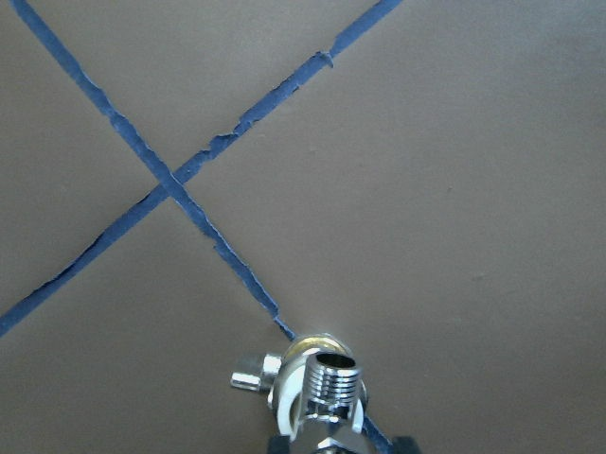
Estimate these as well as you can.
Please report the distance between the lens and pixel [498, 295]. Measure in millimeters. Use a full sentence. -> Looking through the camera, pixel [498, 295] is about 262 mm away.
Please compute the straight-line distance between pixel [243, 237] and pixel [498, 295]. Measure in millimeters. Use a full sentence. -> The straight-line distance between pixel [243, 237] and pixel [498, 295] is 157 mm.
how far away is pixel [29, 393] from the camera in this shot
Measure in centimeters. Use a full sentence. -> In this image, the depth of pixel [29, 393] is roughly 26.8 cm.
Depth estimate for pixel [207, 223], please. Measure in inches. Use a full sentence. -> Pixel [207, 223] lies at roughly 10.7 in from the camera.
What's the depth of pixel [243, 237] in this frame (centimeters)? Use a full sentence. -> The camera is separated from pixel [243, 237] by 27.0 cm.
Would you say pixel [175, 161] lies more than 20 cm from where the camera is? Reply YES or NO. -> YES
